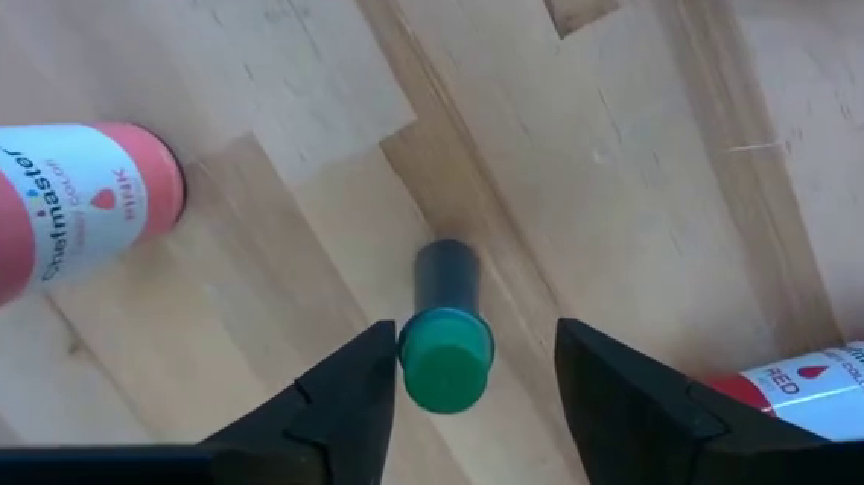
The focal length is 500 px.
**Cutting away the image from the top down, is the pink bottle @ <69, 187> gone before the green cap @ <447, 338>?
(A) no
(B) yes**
(B)

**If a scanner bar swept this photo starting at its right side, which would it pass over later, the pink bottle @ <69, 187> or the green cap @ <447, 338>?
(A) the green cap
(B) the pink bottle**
(B)

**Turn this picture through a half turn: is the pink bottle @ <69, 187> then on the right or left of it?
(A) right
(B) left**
(A)

